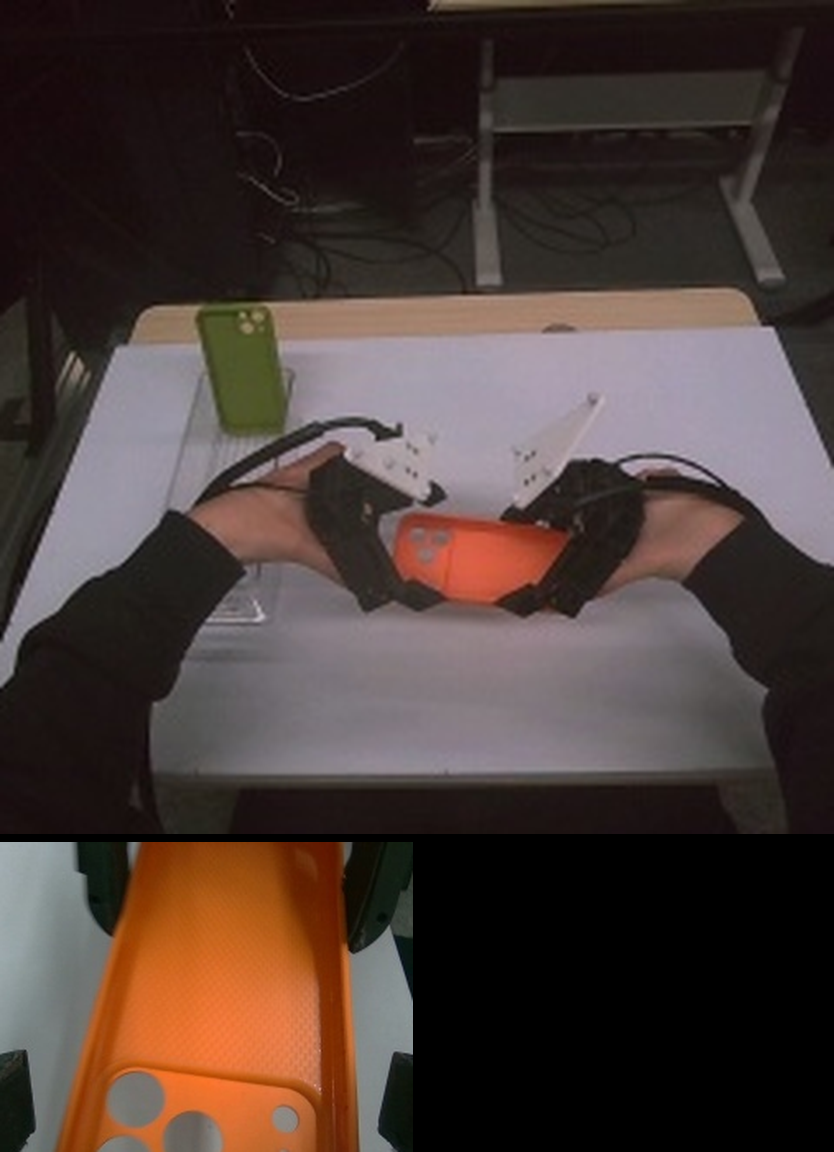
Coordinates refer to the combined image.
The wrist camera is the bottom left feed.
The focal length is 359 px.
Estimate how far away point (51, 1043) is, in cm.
20.9
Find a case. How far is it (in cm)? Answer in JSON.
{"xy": [221, 981], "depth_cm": 12.1}
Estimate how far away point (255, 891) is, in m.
0.14
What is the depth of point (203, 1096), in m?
0.10
